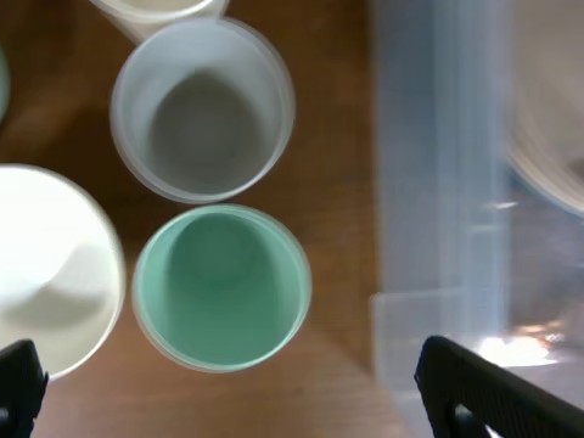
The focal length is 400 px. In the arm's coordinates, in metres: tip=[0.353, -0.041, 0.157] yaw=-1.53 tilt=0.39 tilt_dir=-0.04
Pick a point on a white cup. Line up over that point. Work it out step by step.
White cup: pixel (10, 265)
Where the gripper would land: (225, 256)
Error right in the image ≈ -0.138 m
Error up in the image ≈ -0.007 m
Image right, in the arm's axes = (cos(yaw), sin(yaw)) = (cos(-1.53), sin(-1.53)) = (0.041, -0.999)
Image up, in the arm's axes = (-sin(yaw), cos(yaw)) = (0.999, 0.041)
Move = error right × image right + error up × image up = -0.138 × (0.041, -0.999) + (-0.007) × (0.999, 0.041) = (-0.013, 0.138) m
New position = tip + move = (0.353, -0.041) + (-0.013, 0.138) = (0.340, 0.097) m
Distance to move = √((-0.013)² + 0.138²) = 0.139 m
Lined up before the move (within 0.02 m)? 0.139 ≥ 0.02, so no
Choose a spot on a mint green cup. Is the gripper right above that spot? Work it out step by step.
Mint green cup: pixel (222, 275)
Where the gripper would land: (225, 256)
Error right in the image ≈ -0.002 m
Error up in the image ≈ -0.013 m
Image right, in the arm's axes = (cos(yaw), sin(yaw)) = (cos(-1.53), sin(-1.53)) = (0.041, -0.999)
Image up, in the arm's axes = (-sin(yaw), cos(yaw)) = (0.999, 0.041)
Move = error right × image right + error up × image up = -0.002 × (0.041, -0.999) + (-0.013) × (0.999, 0.041) = (-0.013, 0.001) m
New position = tip + move = (0.353, -0.041) + (-0.013, 0.001) = (0.340, -0.040) m
Distance to move = √((-0.013)² + 0.001²) = 0.013 m
Lined up (within 0.02 m)? 0.013 < 0.02, so yes
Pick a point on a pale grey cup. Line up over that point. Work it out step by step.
Pale grey cup: pixel (202, 96)
Where the gripper would land: (225, 256)
Error right in the image ≈ -0.015 m
Error up in the image ≈ 0.102 m
Image right, in the arm's axes = (cos(yaw), sin(yaw)) = (cos(-1.53), sin(-1.53)) = (0.041, -0.999)
Image up, in the arm's axes = (-sin(yaw), cos(yaw)) = (0.999, 0.041)
Move = error right × image right + error up × image up = -0.015 × (0.041, -0.999) + 0.102 × (0.999, 0.041) = (0.101, 0.019) m
New position = tip + move = (0.353, -0.041) + (0.101, 0.019) = (0.454, -0.022) m
Distance to move = √(0.101² + 0.019²) = 0.103 m
Lined up before the move (within 0.02 m)? 0.103 ≥ 0.02, so no
